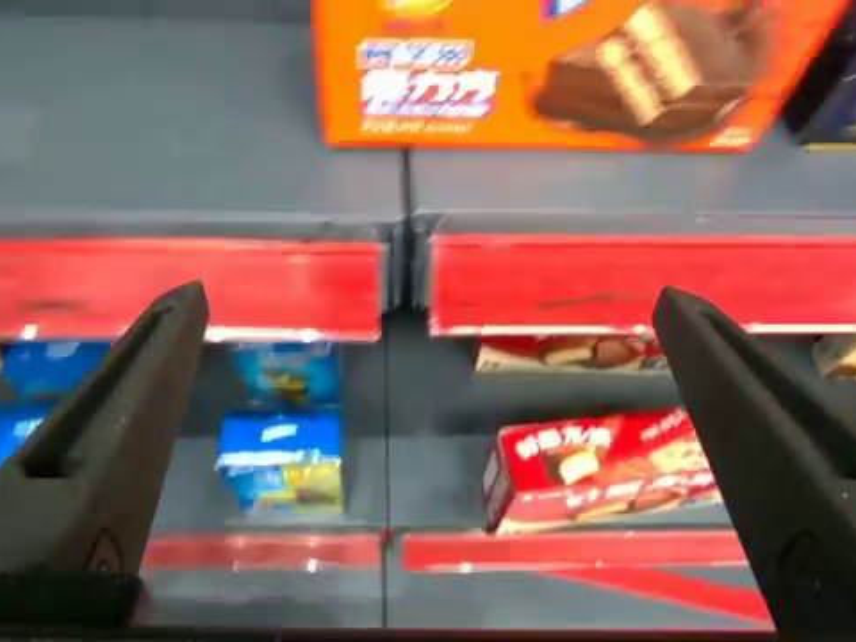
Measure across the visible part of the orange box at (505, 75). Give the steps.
True span ≈ 17.6 cm
Opposite edges: (318, 75), (799, 75)
Span in the image = 799 − 318 = 481 px
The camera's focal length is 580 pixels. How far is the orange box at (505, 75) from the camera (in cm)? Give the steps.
Distance = focal length × true span / span in the image = 580 × 17.6 / 481 = 21.2 cm
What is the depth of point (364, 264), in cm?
22.2
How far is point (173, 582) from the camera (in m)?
0.539
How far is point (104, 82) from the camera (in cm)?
26.4
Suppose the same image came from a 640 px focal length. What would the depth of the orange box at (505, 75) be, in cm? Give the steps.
Distance = focal length × true span / span in the image = 640 × 17.6 / 481 = 23.4 cm
